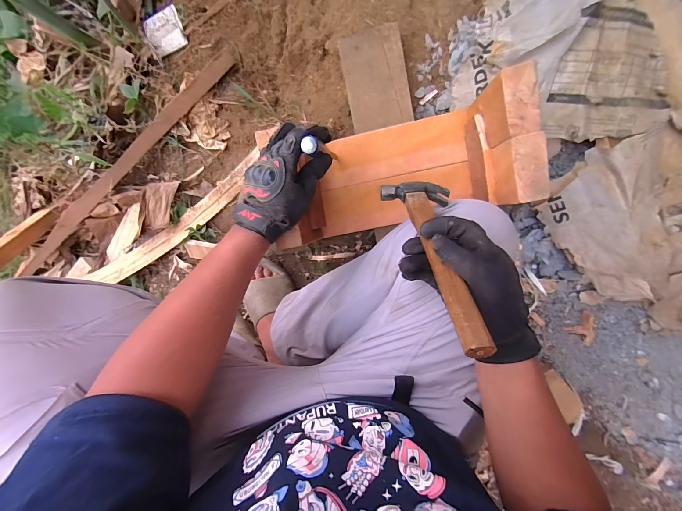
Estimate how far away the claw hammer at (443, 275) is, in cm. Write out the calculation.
Opposite edges: (404, 182), (495, 352)
Actual span parallel to the image plane ≈ 22.4 cm
Span in the image = sqrt((495 - 404)^2 + (352 - 182)^2) = 193 px
Focal length ≈ 290 px
Distance from the camera = focal length * actual span / span in the image = 290 * 22.4 / 193 = 33.7 cm
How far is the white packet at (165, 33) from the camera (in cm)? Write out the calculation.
Opposite edges: (156, 12), (176, 51)
Actual span parallel to the image plane ≈ 12.4 cm
Span in the image = sqrt((176 - 156)^2 + (51 - 12)^2) = 44 px
Distance from the camera = focal length * actual span / span in the image = 290 * 12.4 / 44 = 81.7 cm
